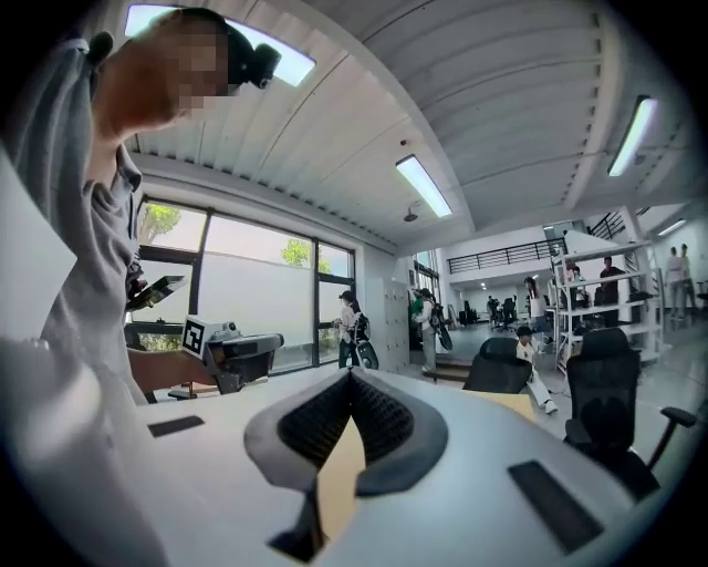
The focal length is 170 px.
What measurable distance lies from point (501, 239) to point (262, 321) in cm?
620.2

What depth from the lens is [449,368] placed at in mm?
2653

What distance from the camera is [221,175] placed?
145.4 centimetres

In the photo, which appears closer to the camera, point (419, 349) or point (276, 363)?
point (276, 363)

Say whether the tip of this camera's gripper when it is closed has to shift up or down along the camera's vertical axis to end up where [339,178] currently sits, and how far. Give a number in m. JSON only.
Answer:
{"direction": "up", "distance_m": 1.376}

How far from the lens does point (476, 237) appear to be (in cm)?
272.6

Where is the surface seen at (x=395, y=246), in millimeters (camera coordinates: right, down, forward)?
(1065, -975, 3926)

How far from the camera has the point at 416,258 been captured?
4.83 m

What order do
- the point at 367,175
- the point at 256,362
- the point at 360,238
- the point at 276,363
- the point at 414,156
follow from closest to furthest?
the point at 256,362 → the point at 414,156 → the point at 367,175 → the point at 276,363 → the point at 360,238

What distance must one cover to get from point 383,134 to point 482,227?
2.60 m

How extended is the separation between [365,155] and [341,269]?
6.800 feet

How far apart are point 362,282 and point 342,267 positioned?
1.642 ft

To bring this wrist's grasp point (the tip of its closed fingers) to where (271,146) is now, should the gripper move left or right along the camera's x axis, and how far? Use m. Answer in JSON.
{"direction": "left", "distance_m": 0.789}

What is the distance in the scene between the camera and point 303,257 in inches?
105.24

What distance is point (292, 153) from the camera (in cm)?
141.3

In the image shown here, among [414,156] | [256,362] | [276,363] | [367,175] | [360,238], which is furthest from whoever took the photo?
[360,238]

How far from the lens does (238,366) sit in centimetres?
25.2

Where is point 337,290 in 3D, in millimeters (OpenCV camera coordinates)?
(-250, 75, 3071)

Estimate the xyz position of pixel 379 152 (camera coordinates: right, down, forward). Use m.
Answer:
(0.295, -1.392, 1.452)

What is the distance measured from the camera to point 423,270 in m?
4.99

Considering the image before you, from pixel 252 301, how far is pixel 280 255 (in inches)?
31.39

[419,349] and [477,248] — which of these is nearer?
[419,349]

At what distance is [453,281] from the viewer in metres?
4.96

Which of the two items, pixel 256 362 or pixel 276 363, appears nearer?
pixel 256 362

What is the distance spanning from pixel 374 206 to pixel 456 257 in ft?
12.83

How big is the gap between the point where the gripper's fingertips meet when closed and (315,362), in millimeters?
2746

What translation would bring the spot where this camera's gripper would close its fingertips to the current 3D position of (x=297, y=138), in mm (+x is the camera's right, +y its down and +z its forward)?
(-512, -1461, 1144)
